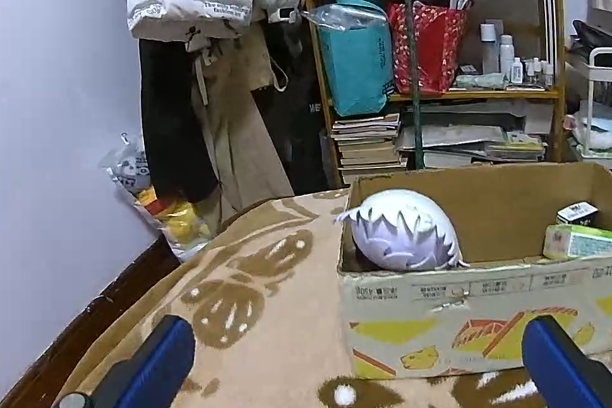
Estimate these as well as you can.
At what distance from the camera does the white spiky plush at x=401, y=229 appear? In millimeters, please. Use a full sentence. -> From where the picture was taken, the white spiky plush at x=401, y=229 is about 208 millimeters away.
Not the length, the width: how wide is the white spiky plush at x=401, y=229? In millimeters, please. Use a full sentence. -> A grasp on the white spiky plush at x=401, y=229 requires a jaw opening of about 56 millimeters.
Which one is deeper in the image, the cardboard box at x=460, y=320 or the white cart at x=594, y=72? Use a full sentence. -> Looking at the white cart at x=594, y=72 and the cardboard box at x=460, y=320, the one further back is the white cart.
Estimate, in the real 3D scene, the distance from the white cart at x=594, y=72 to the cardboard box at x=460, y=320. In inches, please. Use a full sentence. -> The direct distance between the white cart at x=594, y=72 and the cardboard box at x=460, y=320 works out to 31.4 inches.
